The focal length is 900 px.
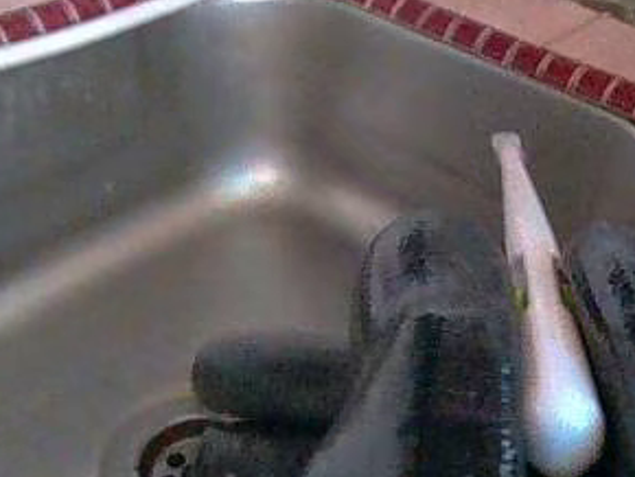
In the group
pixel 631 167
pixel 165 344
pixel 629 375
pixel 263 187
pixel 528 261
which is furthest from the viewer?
pixel 263 187

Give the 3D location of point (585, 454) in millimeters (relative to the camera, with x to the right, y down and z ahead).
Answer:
(22, 17, 70)

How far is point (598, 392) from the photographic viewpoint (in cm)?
7.3

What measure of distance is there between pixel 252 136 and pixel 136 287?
4.52 inches

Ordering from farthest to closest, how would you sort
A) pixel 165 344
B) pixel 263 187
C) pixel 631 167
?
pixel 263 187
pixel 165 344
pixel 631 167

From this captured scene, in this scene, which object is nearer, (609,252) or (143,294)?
(609,252)

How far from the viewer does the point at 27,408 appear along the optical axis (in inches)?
18.52

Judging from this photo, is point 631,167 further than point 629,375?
Yes

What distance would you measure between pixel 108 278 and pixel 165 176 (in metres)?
0.068

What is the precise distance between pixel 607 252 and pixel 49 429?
417mm

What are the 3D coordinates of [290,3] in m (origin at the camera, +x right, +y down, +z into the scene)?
(-0.015, -0.137, 0.520)

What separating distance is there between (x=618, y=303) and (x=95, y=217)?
478 mm

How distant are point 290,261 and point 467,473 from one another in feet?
1.621

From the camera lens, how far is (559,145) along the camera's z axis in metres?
0.444

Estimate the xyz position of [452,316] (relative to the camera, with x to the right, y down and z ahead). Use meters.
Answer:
(0.012, 0.007, 0.075)

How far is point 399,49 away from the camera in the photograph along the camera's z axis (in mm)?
496

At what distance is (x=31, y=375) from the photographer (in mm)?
485

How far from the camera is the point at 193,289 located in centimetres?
53.4

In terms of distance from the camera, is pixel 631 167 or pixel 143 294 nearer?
pixel 631 167

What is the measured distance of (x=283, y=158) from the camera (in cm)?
57.2

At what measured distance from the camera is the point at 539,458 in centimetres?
7.1

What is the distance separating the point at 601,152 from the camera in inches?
16.78

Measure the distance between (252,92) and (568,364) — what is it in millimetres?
485
